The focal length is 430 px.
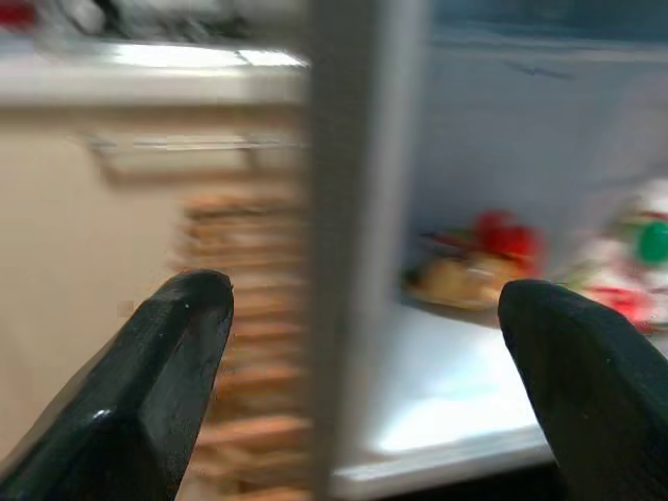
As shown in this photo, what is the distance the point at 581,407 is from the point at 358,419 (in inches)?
5.81

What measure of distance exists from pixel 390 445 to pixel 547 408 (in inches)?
6.97

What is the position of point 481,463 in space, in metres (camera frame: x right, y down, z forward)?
(0.082, 0.122, 0.241)

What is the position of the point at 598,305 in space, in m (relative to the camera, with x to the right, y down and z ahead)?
(0.047, 0.010, 0.076)

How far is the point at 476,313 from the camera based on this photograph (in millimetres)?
303

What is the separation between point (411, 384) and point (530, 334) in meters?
0.196

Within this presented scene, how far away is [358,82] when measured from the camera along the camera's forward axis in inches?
4.48

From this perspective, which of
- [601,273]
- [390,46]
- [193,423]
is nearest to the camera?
[193,423]

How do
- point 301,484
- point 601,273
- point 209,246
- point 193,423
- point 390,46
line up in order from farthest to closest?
point 209,246 → point 601,273 → point 301,484 → point 390,46 → point 193,423

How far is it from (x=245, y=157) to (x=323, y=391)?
1.392ft

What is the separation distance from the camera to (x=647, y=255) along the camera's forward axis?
0.849 feet

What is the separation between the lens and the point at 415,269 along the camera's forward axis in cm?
32.8

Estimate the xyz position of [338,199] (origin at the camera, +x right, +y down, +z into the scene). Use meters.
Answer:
(0.000, -0.016, 0.132)

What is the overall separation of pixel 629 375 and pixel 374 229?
0.292 ft

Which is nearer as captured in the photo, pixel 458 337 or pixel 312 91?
pixel 312 91

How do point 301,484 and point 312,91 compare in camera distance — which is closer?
point 312,91

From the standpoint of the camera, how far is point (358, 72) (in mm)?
112

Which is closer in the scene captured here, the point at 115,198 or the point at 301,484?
the point at 301,484

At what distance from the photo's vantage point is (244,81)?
490 mm

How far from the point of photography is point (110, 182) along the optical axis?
537 mm

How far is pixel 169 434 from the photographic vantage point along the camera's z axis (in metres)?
0.066

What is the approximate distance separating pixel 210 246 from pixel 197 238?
2.6 centimetres

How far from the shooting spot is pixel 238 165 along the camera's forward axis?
550 mm
